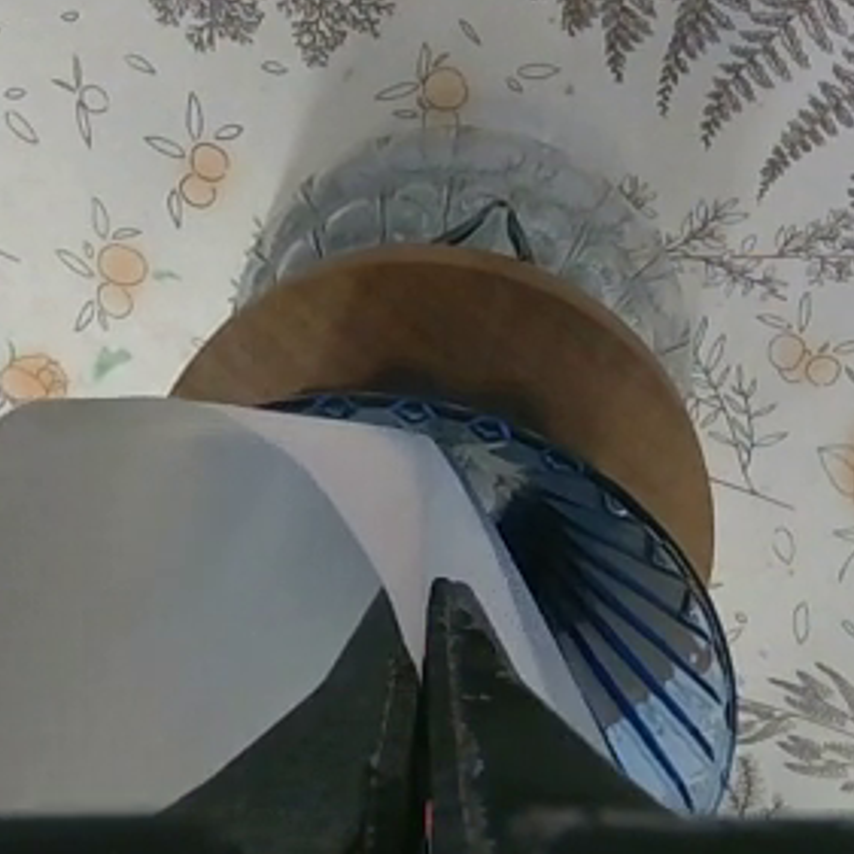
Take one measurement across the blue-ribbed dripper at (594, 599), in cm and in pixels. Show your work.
Actual size ≈ 6.3 cm
Endpoints: (404, 399), (734, 747)
Apparent size = √((734 − 404)² + (747 − 399)²) = 480 px
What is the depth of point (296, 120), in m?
0.287
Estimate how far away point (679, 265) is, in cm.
29.0
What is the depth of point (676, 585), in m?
0.151
